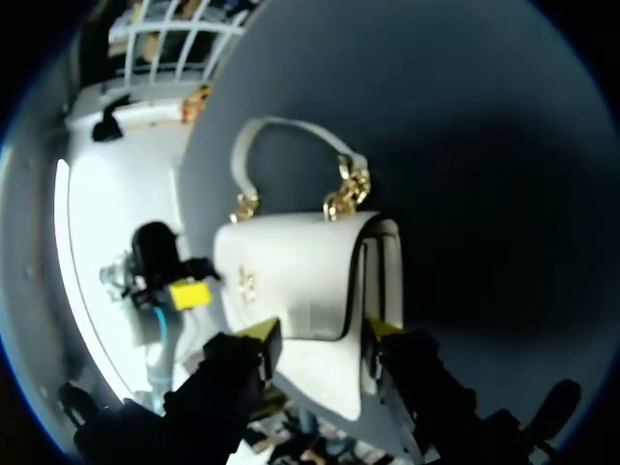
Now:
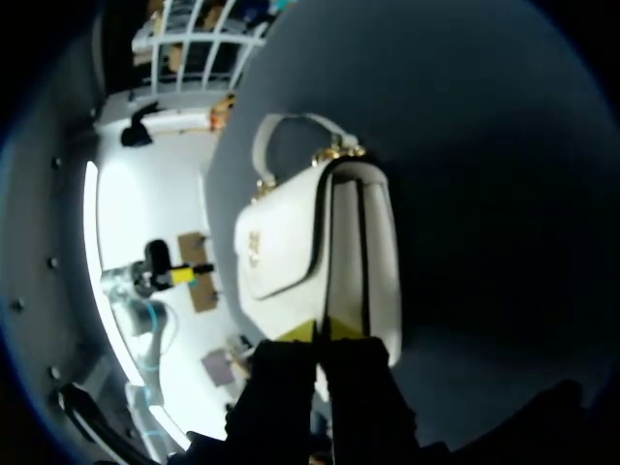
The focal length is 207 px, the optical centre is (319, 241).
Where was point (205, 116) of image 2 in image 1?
[177, 108]
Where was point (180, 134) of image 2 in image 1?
[151, 126]
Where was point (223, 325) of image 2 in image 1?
[201, 326]
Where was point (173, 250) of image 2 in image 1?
hidden
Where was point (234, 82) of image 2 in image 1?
[209, 73]
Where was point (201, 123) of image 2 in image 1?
[173, 115]
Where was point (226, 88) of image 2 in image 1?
[200, 79]
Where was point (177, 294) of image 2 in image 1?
hidden
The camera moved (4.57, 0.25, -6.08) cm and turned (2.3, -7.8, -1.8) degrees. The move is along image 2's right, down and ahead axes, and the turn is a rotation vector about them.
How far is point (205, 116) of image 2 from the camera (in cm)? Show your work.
Same point in image 1: (177, 108)
Lens distortion: too large to triangulate
Depth by eye ≈ 239.3 cm
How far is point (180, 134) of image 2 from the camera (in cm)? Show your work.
Same point in image 1: (151, 126)
Lens distortion: too large to triangulate
Depth by eye ≈ 217.2 cm
